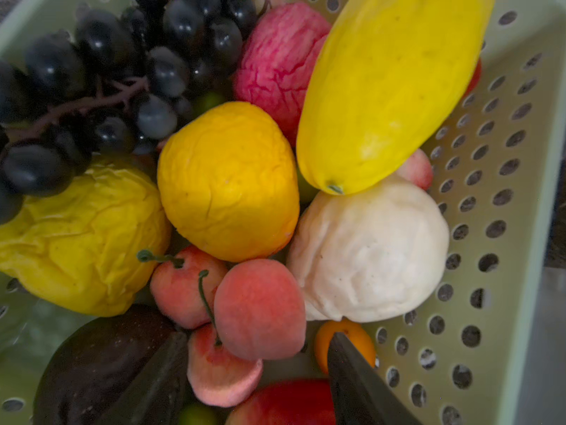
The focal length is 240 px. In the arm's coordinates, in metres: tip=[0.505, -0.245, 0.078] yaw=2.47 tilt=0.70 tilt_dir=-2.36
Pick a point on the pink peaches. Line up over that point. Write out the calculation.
Pink peaches: at (258, 309)
Where the gripper would land: (254, 349)
Gap right in the picture ≈ 0.001 m
Gap up in the picture ≈ 0.015 m
Picture right, in the arm's axes = (cos(yaw), sin(yaw)) = (cos(2.47), sin(2.47)) = (-0.783, 0.622)
Picture up, in the arm's axes = (-sin(yaw), cos(yaw)) = (-0.622, -0.783)
Move = gap right × picture right + gap up × picture up = 0.001 × (-0.783, 0.622) + 0.015 × (-0.622, -0.783) = (-0.010, -0.011) m
Target = tip + move = (0.505, -0.245) + (-0.010, -0.011) = (0.495, -0.256) m
Length of the move = √((-0.010)² + (-0.011)²) = 0.015 m
Already lined up (within 0.02 m)? 0.015 < 0.02, so yes
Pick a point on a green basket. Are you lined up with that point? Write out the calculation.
Green basket: at (508, 205)
Where the gripper would land: (254, 349)
Gap right in the picture ≈ 0.109 m
Gap up in the picture ≈ 0.053 m
Picture right, in the arm's axes = (cos(yaw), sin(yaw)) = (cos(2.47), sin(2.47)) = (-0.783, 0.622)
Picture up, in the arm's axes = (-sin(yaw), cos(yaw)) = (-0.622, -0.783)
Move = gap right × picture right + gap up × picture up = 0.109 × (-0.783, 0.622) + 0.053 × (-0.622, -0.783) = (-0.118, 0.026) m
Target = tip + move = (0.505, -0.245) + (-0.118, 0.026) = (0.387, -0.219) m
Length of the move = √((-0.118)² + 0.026²) = 0.121 m
Lined up (within 0.02 m)? 0.121 ≥ 0.02, so no
